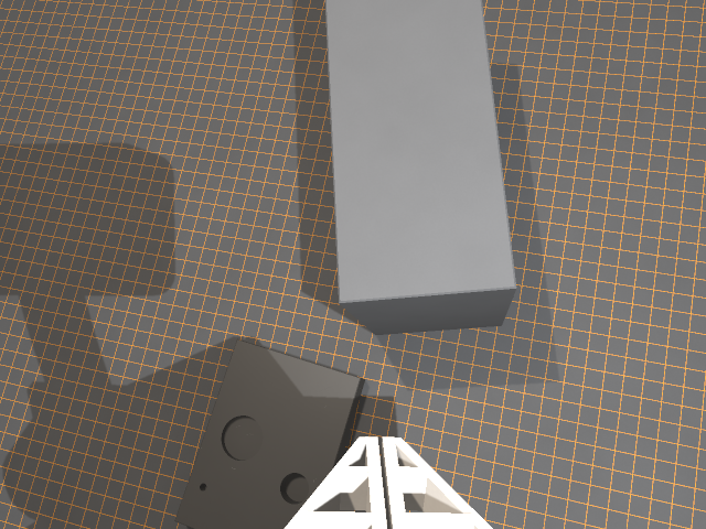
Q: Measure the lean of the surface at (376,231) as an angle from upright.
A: 90 degrees
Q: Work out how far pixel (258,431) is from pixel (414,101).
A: 21 centimetres
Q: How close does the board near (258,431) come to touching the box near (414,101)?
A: 3 centimetres
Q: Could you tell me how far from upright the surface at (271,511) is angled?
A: 90 degrees
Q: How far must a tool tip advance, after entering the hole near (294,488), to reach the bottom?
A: 1 centimetre
